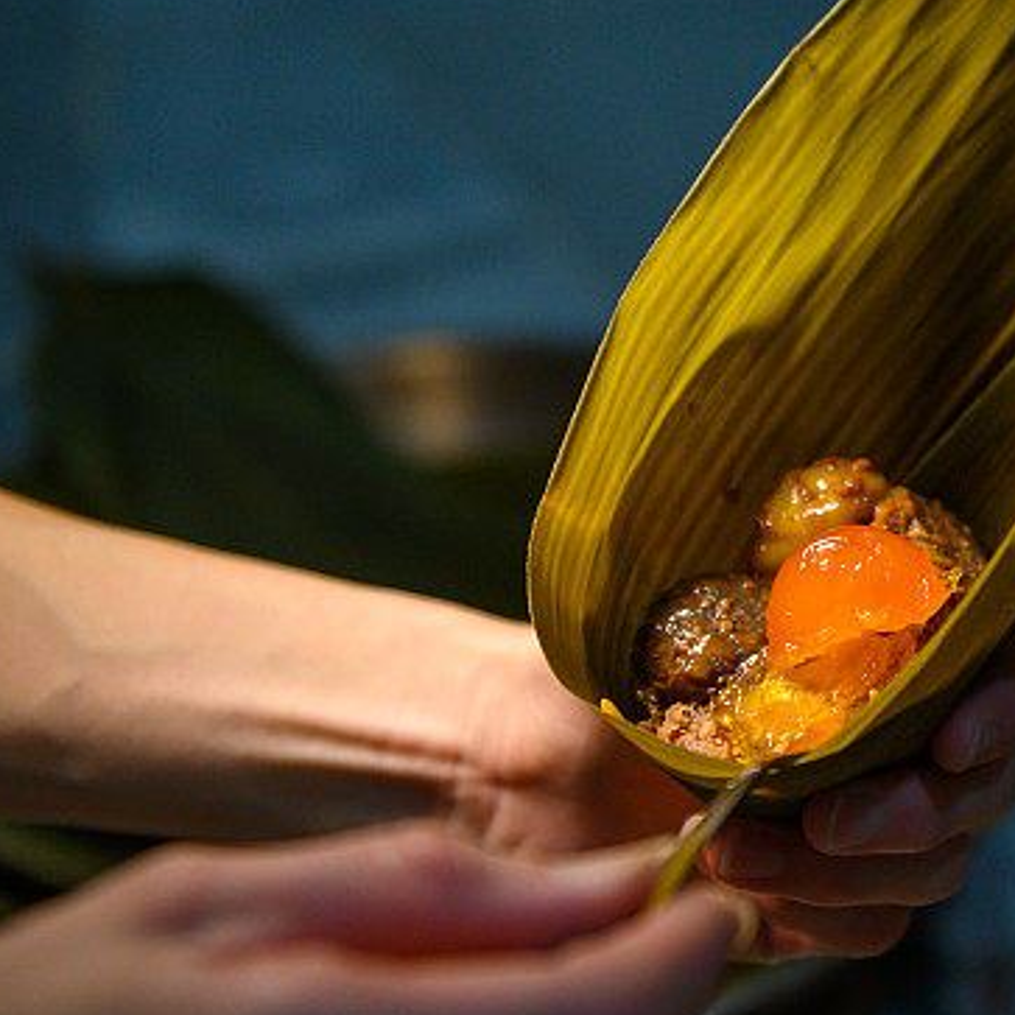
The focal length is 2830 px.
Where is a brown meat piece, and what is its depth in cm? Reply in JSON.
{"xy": [697, 638], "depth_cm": 49.4}
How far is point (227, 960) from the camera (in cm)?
36.1
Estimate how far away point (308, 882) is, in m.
0.367
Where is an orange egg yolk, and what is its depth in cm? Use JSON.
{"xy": [851, 605], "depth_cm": 47.7}
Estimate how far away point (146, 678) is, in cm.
54.6
